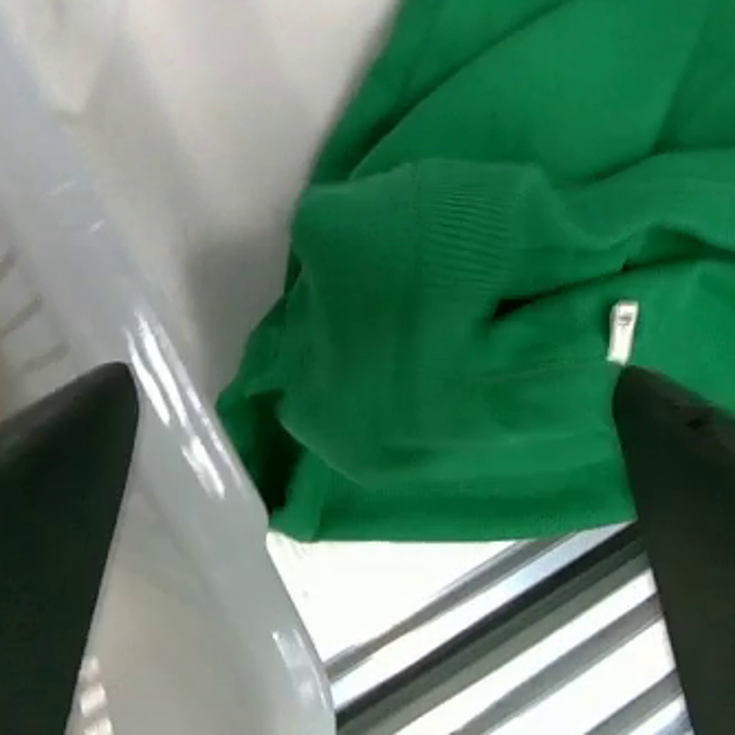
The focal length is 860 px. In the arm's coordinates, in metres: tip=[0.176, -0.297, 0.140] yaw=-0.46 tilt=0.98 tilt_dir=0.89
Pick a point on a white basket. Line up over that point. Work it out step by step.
White basket: at (201, 707)
Going straight down, the gripper lands at: (271, 376)
Gap right in the picture ~ -0.023 m
Gap up in the picture ~ -0.073 m
Picture right, in the arm's axes = (cos(yaw), sin(yaw)) = (cos(-0.46), sin(-0.46)) = (0.896, -0.444)
Picture up, in the arm's axes = (-sin(yaw), cos(yaw)) = (0.444, 0.896)
Move = gap right * picture right + gap up * picture up = -0.023 * (0.896, -0.444) + (-0.073) * (0.444, 0.896) = (-0.053, -0.055) m
Target = tip + move = (0.176, -0.297) + (-0.053, -0.055) = (0.123, -0.352) m
Length of the move = sqrt((-0.053)**2 + (-0.055)**2) = 0.076 m
Lined up to begin with (within 0.02 m)? 0.076 >= 0.02, so no
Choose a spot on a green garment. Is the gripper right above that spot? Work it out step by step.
Green garment: at (637, 95)
Going straight down, the gripper lands at: (271, 376)
Gap right in the picture ~ 0.119 m
Gap up in the picture ~ 0.095 m
Picture right, in the arm's axes = (cos(yaw), sin(yaw)) = (cos(-0.46), sin(-0.46)) = (0.896, -0.444)
Picture up, in the arm's axes = (-sin(yaw), cos(yaw)) = (0.444, 0.896)
Move = gap right * picture right + gap up * picture up = 0.119 * (0.896, -0.444) + 0.095 * (0.444, 0.896) = (0.149, 0.032) m
Target = tip + move = (0.176, -0.297) + (0.149, 0.032) = (0.325, -0.265) m
Length of the move = sqrt(0.149**2 + 0.032**2) = 0.152 m
Lined up (within 0.02 m)? 0.152 >= 0.02, so no
